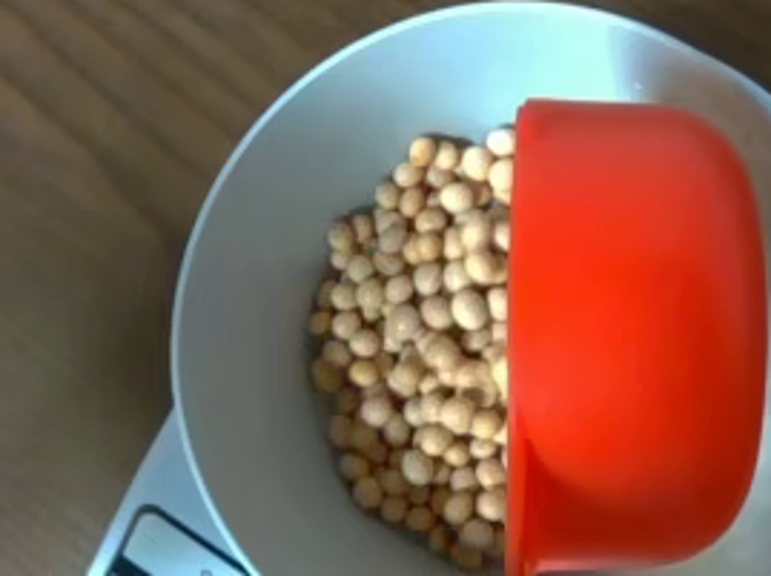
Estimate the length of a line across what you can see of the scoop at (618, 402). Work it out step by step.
True size ≈ 2.6 cm
Edges: (510, 402), (759, 404)
Size in the image = √((759 - 510)² + (404 - 402)²) = 249 px
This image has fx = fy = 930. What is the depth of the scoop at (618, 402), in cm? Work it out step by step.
Depth = focal length · true size / size in the image = 930 · 2.6 / 249 = 9.7 cm
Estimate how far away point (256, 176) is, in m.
0.172
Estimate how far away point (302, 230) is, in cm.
19.0
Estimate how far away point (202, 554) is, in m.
0.234
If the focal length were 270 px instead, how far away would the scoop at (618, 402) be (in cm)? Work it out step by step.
Depth = focal length · true size / size in the image = 270 · 2.6 / 249 = 2.8 cm
